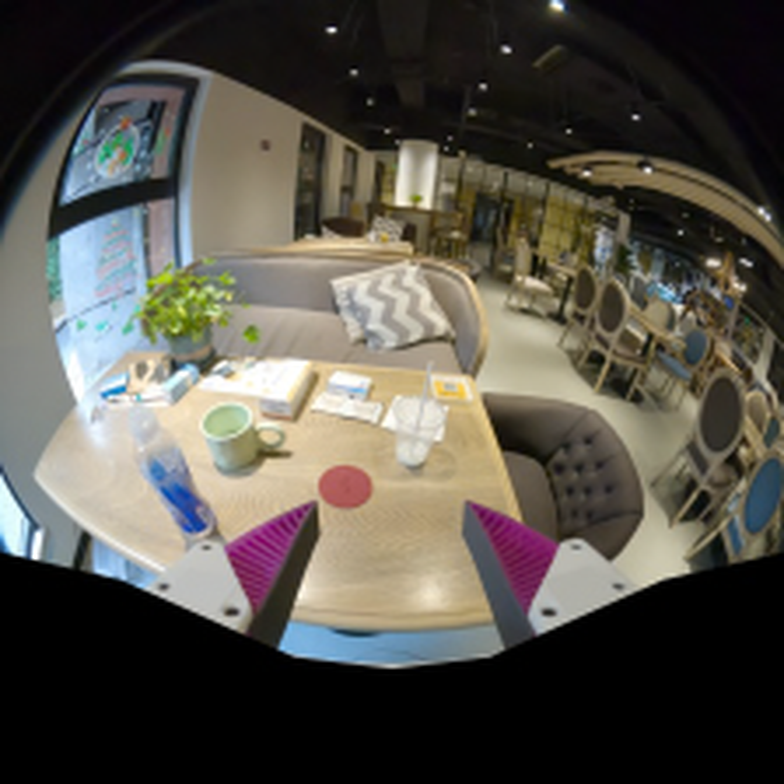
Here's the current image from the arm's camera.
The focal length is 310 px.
Is the zigzag-patterned cushion at (397, 309) over 0.5 meters across?
no
In the picture, would the zigzag-patterned cushion at (397, 309) be moved right or left to get to the pale green cup?
left
With the zigzag-patterned cushion at (397, 309) as the destination, does the pale green cup travel closer to the camera or farther from the camera?
farther
Relative to the pale green cup at (232, 421), where is the potted green plant at (180, 306) along the camera's left/right, up/down and forward/back axes?
0.213 meters left; 0.266 meters up; 0.062 meters forward
